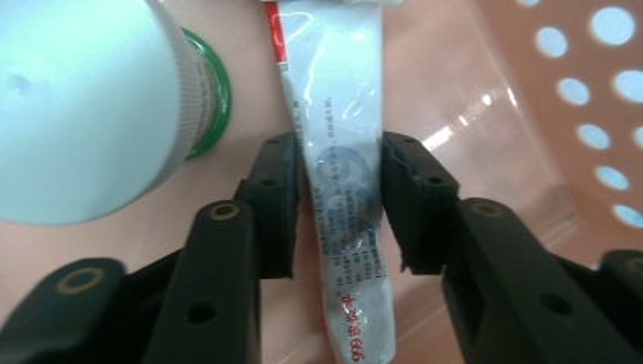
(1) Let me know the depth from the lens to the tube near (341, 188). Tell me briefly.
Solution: 9.3cm, roughly.
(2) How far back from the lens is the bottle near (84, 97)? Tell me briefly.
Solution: Depth: 4.5cm.
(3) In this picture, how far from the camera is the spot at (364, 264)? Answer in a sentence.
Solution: I'd estimate 10.1cm.
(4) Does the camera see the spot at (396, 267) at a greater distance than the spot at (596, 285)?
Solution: Yes.
